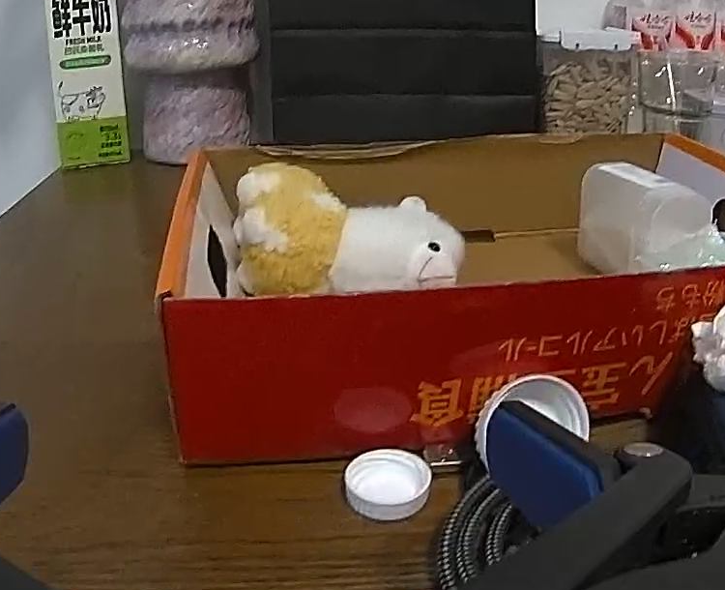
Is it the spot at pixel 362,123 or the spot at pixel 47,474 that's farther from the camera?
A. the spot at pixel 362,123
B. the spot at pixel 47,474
A.
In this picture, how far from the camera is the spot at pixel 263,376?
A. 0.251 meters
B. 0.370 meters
A.
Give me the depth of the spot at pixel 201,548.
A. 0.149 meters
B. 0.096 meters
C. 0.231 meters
C.
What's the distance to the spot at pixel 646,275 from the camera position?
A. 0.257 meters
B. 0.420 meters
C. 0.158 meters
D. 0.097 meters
A.
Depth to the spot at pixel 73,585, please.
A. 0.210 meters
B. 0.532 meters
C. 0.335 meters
A.
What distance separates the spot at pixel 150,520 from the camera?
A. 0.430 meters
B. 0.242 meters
B.
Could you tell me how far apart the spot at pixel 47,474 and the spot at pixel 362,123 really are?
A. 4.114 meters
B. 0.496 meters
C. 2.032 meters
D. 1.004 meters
B.
